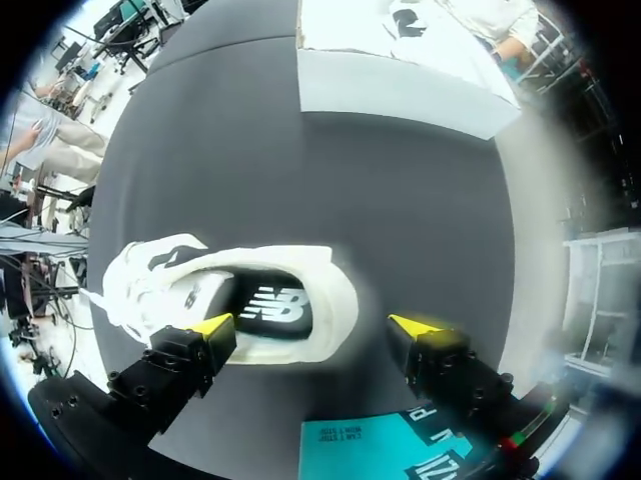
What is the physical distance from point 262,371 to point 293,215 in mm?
175

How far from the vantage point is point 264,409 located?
0.195 m

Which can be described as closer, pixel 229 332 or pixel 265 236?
pixel 229 332

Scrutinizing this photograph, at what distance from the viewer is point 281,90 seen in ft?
0.739

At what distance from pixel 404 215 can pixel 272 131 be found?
0.176 m

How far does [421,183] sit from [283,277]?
18.1 centimetres

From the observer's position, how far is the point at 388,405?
0.193 m

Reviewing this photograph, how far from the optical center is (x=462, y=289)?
20.3cm

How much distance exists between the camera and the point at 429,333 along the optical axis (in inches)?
2.94

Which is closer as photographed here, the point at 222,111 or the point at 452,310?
the point at 452,310

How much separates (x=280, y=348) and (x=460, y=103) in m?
0.301

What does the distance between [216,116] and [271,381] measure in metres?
0.336

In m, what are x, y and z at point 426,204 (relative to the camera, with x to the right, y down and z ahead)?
(0.126, -0.043, 0.211)

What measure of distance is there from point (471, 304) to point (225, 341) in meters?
0.265

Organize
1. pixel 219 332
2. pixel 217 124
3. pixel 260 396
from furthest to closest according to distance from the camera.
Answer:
pixel 217 124 > pixel 260 396 > pixel 219 332

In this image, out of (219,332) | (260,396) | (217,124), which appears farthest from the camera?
(217,124)

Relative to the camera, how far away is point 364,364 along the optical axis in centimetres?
19.9

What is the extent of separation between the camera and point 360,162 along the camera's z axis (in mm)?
215

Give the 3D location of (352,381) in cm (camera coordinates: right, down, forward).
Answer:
(4.3, 15.6, 19.7)

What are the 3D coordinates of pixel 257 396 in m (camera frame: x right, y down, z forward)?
(-0.066, 0.183, 0.196)

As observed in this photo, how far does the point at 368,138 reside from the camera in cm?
21.8

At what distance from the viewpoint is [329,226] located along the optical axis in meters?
0.210

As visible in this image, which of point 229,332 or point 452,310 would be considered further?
point 452,310
